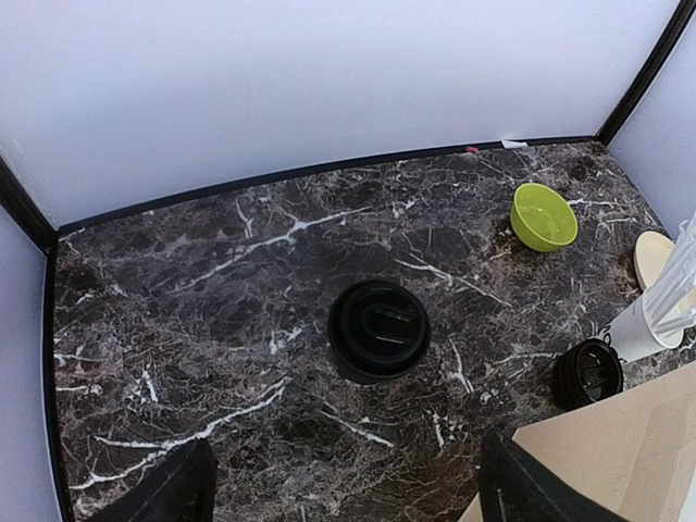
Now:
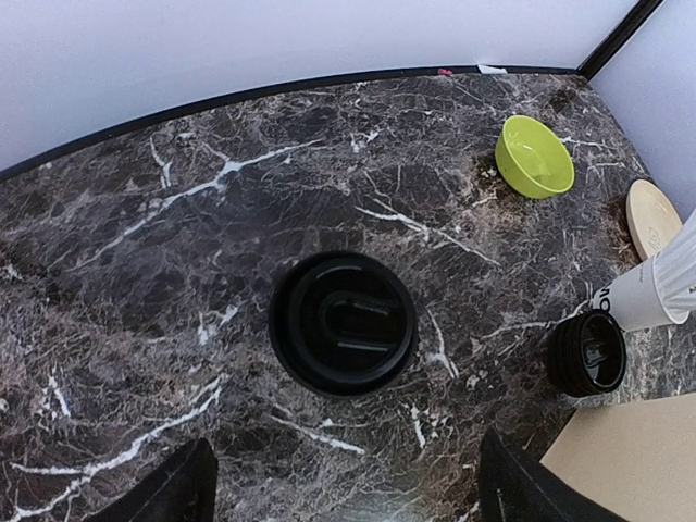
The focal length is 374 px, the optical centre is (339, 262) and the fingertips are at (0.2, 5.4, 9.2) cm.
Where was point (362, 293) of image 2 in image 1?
[391, 305]
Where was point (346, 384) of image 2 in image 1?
[378, 364]
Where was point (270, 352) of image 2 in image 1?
[324, 363]
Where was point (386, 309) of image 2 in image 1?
[408, 318]
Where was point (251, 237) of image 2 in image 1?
[314, 278]
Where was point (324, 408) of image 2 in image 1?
[363, 408]
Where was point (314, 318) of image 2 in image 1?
[358, 320]
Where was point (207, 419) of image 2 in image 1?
[270, 410]
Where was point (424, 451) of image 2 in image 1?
[443, 450]
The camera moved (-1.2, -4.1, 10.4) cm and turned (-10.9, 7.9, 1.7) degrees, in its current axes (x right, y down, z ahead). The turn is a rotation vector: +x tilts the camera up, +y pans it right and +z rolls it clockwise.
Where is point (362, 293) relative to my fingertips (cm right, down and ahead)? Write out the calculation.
Match in image 1: (391, 305)
Lens distortion: small
Without the rotation = (391, 305) rotated by (10.9, -7.9, -1.7) degrees = (339, 233)
Disparity in y = 233 - 293 = -60 px
Pixels from centre = 233 - 262 = -29 px
Depth = (focal length × move down - pixels from centre × move ahead) / disparity = (374 × (-4.1) - (-29) × 10.4) / (-60) = (-1533.4 - (-301.6)) / (-60) = -1231.8 / (-60) = 20.5 cm
Right of the camera = (x - centre x) × depth / focal length = (362 - 339) × 20.5 / 374 = 1.3 cm
Down from the camera = (y - centre y) × depth / focal length = (293 - 262) × 20.5 / 374 = 1.7 cm
From the fingertips = (right, down, depth) - fingertips = (1.3, 1.7, 20.5) - (0.2, 5.4, 9.2) = (1.1, -3.7, 11.3) cm
Between the fingers? no
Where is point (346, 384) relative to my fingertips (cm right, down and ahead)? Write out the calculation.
Match in image 1: (378, 364)
Lens distortion: small
Without the rotation = (378, 364) rotated by (10.9, -7.9, -1.7) degrees = (328, 290)
Disparity in y = 290 - 384 = -94 px
Pixels from centre = 290 - 262 = 28 px
Depth = (focal length × move down - pixels from centre × move ahead) / disparity = (374 × (-4.1) - 28 × 10.4) / (-94) = (-1533.4 - 291.2) / (-94) = -1824.6 / (-94) = 19.4 cm
Right of the camera ≈ 0.4 cm
Down from the camera ≈ 6.6 cm
From the fingertips = (right, down, depth) - fingertips = (0.4, 6.6, 19.4) - (0.2, 5.4, 9.2) = (0.2, 1.2, 10.2) cm
Between the fingers? no
